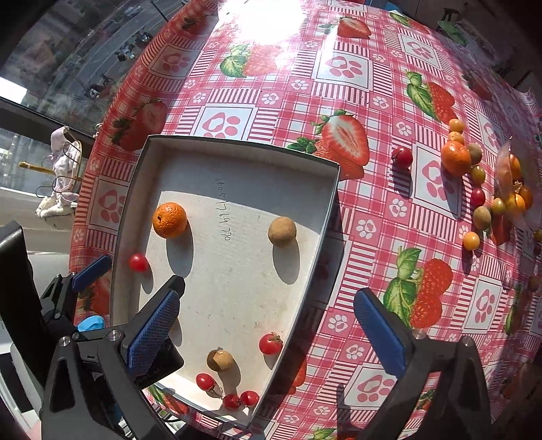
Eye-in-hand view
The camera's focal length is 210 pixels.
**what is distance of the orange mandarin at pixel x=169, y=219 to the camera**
7.2 in

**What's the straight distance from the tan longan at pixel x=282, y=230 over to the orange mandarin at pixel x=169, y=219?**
4.2 in

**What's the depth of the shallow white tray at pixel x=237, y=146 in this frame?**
7.0 in

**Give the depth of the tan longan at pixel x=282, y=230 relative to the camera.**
6.6 in

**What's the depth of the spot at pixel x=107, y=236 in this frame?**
8.8 in

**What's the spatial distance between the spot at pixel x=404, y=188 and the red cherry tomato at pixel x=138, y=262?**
11.6 in

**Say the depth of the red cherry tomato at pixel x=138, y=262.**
8.0 in

